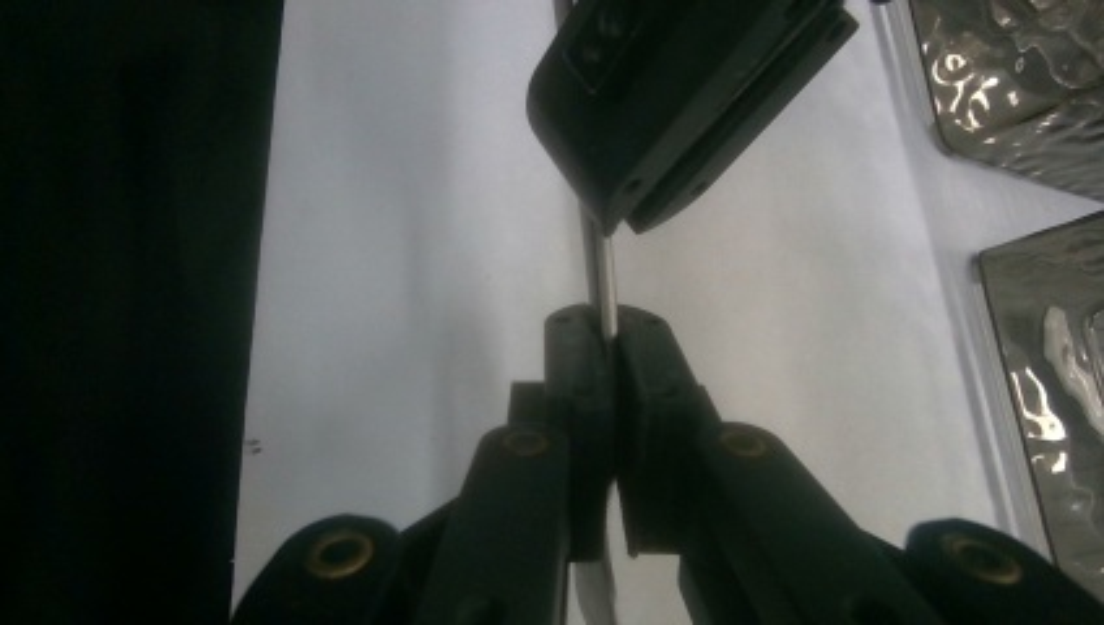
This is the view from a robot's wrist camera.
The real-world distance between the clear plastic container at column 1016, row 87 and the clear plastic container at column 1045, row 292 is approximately 82mm.
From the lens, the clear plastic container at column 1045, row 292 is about 211mm away.
